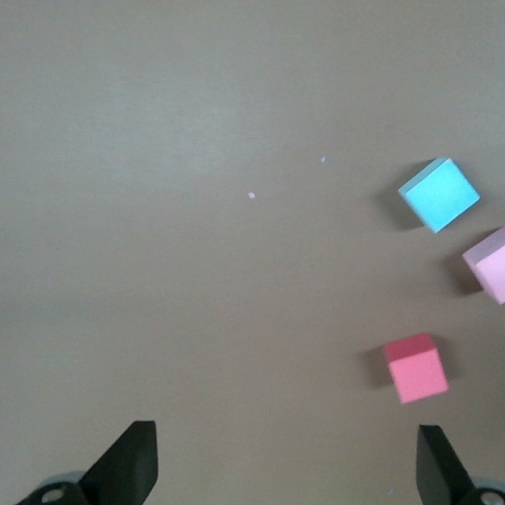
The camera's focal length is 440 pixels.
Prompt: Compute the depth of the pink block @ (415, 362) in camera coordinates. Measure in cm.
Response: 54.8 centimetres

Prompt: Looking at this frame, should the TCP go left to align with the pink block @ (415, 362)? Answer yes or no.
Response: No

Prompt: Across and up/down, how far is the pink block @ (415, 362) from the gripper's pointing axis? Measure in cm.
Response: Right: 13.3 centimetres and down: 7.5 centimetres

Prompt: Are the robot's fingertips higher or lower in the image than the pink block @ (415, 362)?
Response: Lower

